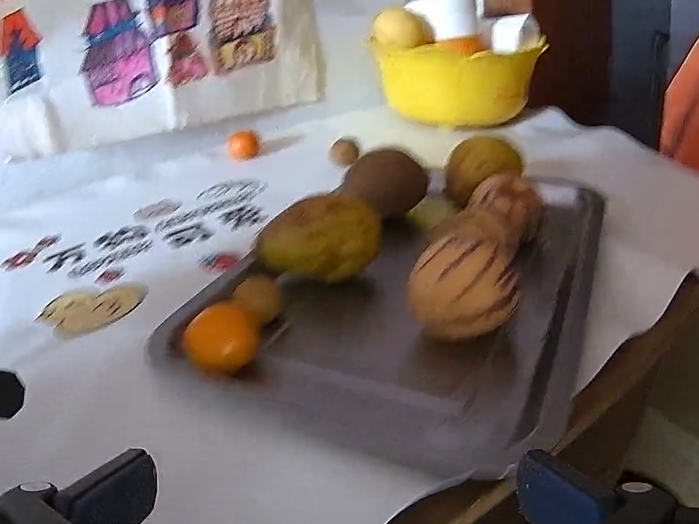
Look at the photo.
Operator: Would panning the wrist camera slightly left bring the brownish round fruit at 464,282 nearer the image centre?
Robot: no
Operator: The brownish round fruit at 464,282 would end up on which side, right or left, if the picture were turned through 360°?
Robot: right
